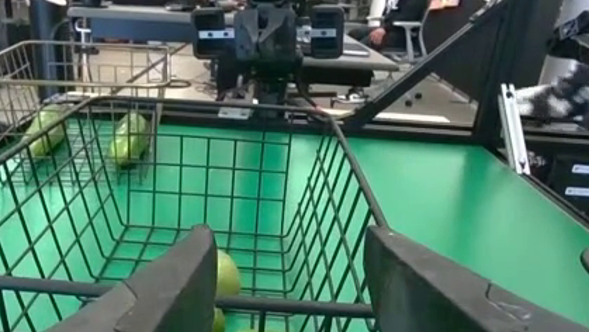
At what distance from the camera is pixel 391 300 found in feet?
0.299

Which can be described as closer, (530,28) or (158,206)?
(158,206)

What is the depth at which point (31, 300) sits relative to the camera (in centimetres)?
29.1

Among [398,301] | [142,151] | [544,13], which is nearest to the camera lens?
[398,301]

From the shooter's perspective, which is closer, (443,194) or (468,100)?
(443,194)

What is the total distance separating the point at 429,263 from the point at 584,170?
850 millimetres

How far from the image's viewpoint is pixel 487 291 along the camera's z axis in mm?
74

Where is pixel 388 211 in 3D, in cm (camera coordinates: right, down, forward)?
(10.3, 5.1, 51.7)

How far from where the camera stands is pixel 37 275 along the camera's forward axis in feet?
1.134

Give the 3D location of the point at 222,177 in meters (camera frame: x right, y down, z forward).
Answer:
(-0.088, 0.014, 0.549)

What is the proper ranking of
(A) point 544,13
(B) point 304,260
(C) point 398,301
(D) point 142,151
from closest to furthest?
(C) point 398,301 → (B) point 304,260 → (D) point 142,151 → (A) point 544,13

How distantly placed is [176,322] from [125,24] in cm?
111.1

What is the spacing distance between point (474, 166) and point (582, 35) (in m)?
0.256

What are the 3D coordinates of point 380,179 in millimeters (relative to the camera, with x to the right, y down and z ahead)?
(109, 17, 604)

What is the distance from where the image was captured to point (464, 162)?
695 millimetres

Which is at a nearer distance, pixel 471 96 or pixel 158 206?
pixel 158 206

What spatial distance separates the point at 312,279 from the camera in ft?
1.259

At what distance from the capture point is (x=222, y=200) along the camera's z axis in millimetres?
494

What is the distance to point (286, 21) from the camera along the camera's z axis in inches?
20.75

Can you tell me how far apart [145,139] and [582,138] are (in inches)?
28.37

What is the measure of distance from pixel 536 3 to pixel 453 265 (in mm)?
751

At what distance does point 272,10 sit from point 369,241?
1.558 feet

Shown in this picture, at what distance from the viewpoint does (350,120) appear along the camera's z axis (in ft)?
2.528
